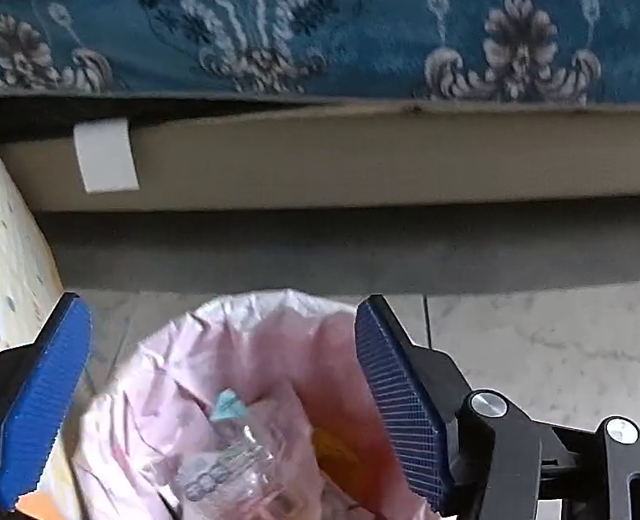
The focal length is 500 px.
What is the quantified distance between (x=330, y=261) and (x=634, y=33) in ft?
1.818

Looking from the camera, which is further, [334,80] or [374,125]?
[374,125]

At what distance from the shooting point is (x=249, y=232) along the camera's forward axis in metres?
0.845

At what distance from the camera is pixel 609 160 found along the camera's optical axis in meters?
0.626

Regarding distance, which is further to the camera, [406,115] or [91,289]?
[91,289]

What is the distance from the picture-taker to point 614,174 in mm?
647

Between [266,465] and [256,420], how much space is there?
0.046 m

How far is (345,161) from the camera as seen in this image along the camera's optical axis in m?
0.627

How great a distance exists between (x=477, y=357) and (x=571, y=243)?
0.297m

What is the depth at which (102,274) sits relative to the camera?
77.8 cm

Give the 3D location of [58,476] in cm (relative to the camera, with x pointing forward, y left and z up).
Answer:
(27.4, 16.2, -15.1)

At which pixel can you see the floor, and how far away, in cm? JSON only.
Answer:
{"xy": [578, 326], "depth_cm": 67.6}

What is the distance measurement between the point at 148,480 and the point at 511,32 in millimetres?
545

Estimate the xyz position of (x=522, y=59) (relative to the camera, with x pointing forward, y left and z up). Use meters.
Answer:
(0.484, -0.233, 0.207)

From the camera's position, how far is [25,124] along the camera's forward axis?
22.11 inches

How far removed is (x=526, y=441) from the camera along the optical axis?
0.263 feet

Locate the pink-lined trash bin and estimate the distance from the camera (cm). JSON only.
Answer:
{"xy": [135, 447], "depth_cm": 35.0}

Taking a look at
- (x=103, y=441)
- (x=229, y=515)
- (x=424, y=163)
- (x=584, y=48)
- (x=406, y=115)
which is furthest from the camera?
(x=424, y=163)

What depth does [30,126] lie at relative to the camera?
566mm
